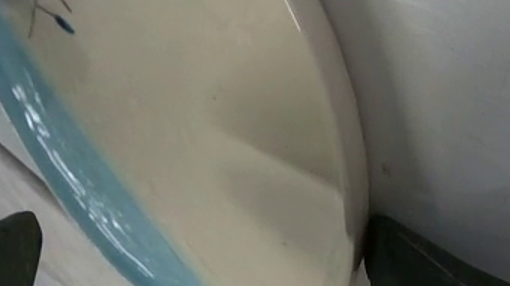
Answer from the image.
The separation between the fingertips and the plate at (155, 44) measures 2 inches.
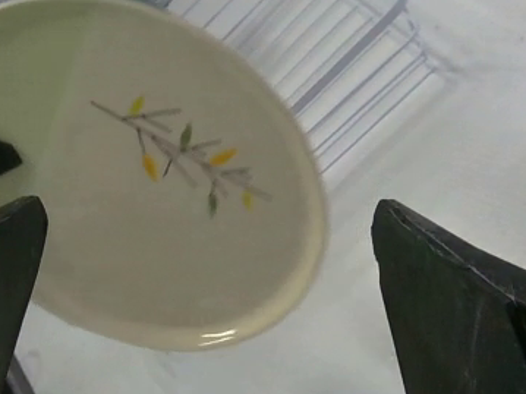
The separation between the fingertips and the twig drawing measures 4 inches.
